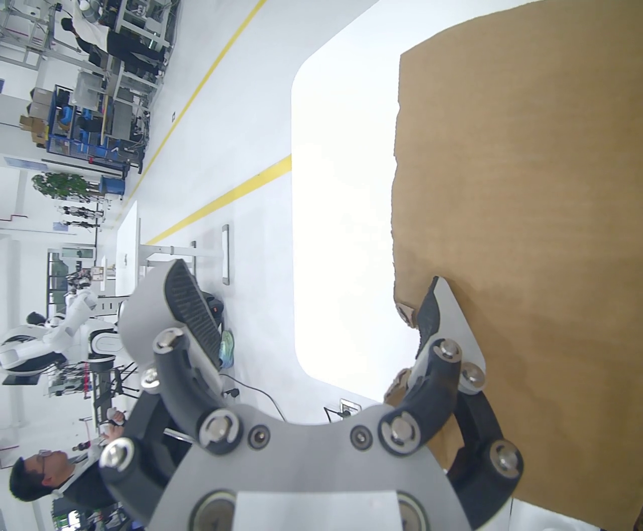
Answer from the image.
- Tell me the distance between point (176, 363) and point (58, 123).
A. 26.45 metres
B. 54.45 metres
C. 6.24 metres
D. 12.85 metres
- C
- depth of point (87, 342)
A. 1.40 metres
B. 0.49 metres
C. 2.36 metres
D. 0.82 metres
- A
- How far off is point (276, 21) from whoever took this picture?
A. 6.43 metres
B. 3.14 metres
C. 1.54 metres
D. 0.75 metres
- C
